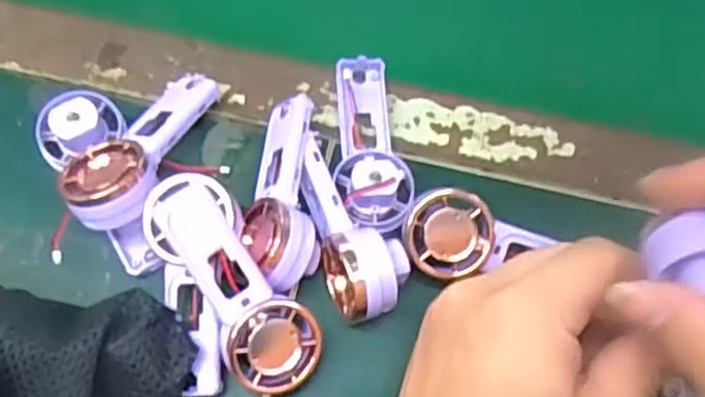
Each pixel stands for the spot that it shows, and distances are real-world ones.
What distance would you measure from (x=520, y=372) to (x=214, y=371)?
0.441ft

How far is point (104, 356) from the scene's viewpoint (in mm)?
287

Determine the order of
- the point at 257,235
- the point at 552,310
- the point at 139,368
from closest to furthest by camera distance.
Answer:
the point at 552,310 < the point at 139,368 < the point at 257,235

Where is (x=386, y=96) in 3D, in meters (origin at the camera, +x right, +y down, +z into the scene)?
(0.018, -0.053, 0.388)

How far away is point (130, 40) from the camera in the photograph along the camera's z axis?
0.395 m

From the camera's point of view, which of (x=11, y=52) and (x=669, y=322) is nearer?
(x=669, y=322)

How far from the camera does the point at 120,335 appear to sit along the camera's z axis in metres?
0.290

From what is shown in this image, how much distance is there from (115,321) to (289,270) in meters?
0.074

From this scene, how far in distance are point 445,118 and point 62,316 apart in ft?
0.683

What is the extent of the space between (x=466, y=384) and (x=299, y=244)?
0.101 m

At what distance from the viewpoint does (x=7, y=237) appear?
349 millimetres

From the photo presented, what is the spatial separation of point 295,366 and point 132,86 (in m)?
0.175

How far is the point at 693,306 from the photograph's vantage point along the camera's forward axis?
22.6 centimetres

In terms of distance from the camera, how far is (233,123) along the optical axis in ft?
1.244

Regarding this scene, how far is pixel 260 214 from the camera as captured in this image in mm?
338

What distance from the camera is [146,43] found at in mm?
396

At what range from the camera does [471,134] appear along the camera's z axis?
38.3cm

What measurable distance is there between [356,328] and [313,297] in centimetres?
2.5

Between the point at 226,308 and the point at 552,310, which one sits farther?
the point at 226,308

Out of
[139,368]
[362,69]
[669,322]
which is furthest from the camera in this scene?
[362,69]

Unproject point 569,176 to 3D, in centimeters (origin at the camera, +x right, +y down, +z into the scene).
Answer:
(11.0, -1.1, 37.4)

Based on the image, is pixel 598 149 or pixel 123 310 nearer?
pixel 123 310

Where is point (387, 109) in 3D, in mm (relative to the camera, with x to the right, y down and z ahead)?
(18, -46, 385)
